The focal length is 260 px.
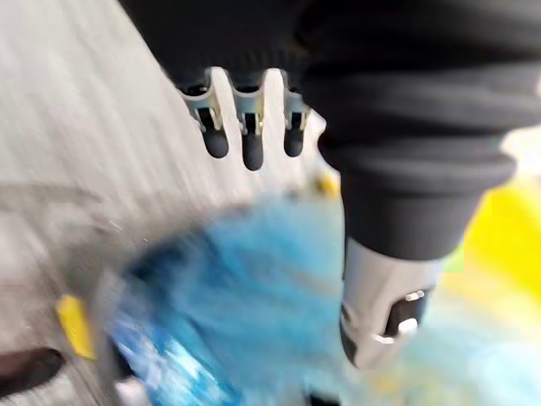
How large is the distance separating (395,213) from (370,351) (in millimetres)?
73

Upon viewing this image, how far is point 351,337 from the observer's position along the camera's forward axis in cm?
10.5

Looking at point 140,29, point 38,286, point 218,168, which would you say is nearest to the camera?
point 140,29

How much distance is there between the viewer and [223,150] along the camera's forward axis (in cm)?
17.0

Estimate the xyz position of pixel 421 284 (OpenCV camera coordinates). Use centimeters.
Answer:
(4.7, 2.5, 7.9)

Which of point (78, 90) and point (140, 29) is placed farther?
point (78, 90)

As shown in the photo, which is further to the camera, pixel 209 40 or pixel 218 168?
pixel 218 168

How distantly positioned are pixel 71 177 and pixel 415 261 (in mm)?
567

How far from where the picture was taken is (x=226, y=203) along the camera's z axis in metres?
0.702

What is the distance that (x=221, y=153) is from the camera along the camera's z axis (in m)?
0.170

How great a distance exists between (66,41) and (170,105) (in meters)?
0.199

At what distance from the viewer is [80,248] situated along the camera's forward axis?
0.476 metres

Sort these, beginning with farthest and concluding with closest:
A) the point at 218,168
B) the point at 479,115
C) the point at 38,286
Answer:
the point at 218,168 > the point at 38,286 > the point at 479,115

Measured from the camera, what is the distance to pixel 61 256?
458 mm

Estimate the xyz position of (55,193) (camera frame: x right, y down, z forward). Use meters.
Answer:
(-0.367, -0.016, 0.460)

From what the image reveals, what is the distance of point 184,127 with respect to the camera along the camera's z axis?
0.630 meters

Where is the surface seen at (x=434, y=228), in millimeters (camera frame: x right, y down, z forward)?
(42, 7, 65)

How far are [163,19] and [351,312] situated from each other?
0.107m

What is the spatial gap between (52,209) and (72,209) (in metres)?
0.027

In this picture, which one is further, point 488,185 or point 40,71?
point 40,71

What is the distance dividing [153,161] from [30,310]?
0.332 meters

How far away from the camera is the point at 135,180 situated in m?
0.547

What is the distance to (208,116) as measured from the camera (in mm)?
145
